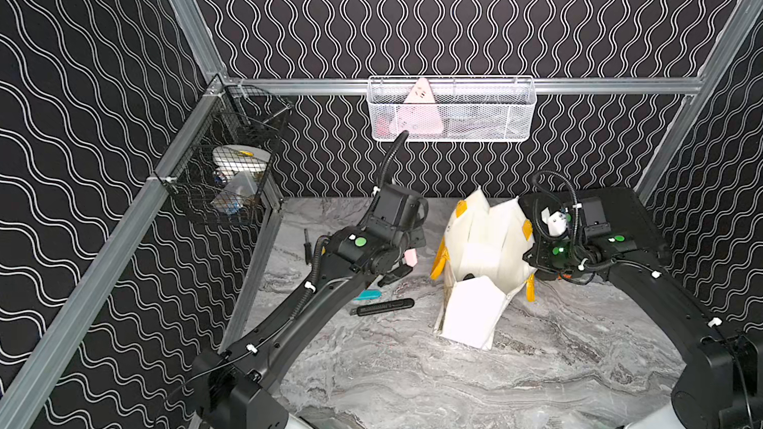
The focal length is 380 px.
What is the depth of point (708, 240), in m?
0.936
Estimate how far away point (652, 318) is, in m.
0.535
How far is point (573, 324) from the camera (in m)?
0.962
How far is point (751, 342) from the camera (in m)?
0.447
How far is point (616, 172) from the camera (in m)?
1.189
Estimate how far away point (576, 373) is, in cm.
88.2
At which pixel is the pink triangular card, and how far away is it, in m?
(415, 115), 0.881 m
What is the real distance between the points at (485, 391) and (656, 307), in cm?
42.2
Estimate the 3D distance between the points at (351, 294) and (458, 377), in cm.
46.5
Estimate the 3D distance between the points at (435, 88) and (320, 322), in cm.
66.6
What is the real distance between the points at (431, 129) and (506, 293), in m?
0.427
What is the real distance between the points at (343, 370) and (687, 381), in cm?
68.6
